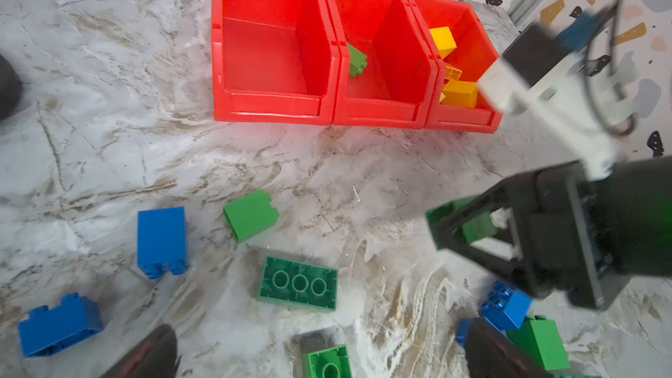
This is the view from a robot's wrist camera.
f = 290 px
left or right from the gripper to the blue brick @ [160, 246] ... left
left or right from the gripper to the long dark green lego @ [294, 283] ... left
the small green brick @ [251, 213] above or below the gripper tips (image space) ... above
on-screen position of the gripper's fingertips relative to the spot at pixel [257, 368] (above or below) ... above
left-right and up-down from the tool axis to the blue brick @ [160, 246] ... left 11cm and down 5cm
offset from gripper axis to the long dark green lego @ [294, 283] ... left 2cm and down 10cm
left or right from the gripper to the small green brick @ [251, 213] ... left
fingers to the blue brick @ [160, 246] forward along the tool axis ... 11cm
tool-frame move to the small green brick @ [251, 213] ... left 6cm, down 6cm and forward 16cm
